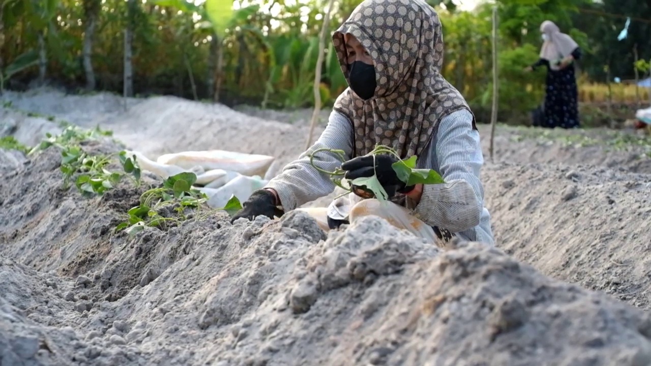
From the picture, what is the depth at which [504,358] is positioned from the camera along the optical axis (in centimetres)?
144

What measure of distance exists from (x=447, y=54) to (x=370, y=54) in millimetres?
12320

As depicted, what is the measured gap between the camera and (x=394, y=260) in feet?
6.30

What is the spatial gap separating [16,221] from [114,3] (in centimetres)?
1093

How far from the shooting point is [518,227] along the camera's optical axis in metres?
5.21

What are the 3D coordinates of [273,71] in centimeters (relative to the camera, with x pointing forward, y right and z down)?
(1399, -84, -181)

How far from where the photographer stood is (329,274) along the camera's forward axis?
1959mm

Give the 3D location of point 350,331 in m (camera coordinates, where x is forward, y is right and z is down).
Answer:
(1.81, 0.05, 0.31)

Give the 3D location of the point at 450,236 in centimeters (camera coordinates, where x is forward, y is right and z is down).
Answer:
(323, 47, 20)

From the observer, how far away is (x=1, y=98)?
512 inches

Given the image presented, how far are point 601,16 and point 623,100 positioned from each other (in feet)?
5.27

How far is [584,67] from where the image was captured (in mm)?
16859

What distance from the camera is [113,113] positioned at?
12.7 metres

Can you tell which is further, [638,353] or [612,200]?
[612,200]

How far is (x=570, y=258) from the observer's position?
14.6ft

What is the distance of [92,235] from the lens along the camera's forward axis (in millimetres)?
3615

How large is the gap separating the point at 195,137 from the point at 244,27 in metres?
4.18

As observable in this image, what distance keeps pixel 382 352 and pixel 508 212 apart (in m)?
3.93

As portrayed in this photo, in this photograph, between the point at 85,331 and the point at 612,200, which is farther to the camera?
the point at 612,200

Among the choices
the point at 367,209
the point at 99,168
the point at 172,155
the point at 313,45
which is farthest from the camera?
the point at 313,45

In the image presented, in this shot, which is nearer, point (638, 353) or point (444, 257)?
point (638, 353)

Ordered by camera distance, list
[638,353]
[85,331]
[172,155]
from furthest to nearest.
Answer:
[172,155] > [85,331] > [638,353]

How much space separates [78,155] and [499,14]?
32.2 ft
